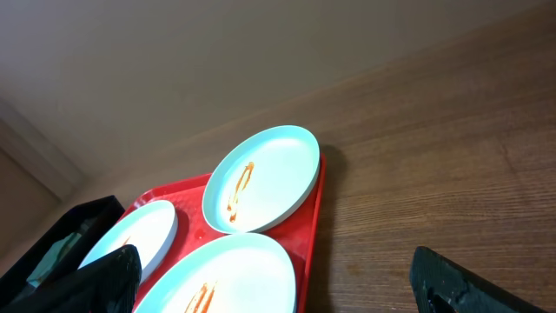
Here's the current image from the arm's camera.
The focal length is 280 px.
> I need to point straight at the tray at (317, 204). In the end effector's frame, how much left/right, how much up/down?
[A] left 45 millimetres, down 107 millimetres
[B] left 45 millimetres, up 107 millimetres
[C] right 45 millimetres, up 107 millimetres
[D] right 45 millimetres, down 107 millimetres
D
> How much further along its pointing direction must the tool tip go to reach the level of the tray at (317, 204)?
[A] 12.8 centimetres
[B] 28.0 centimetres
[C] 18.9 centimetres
C
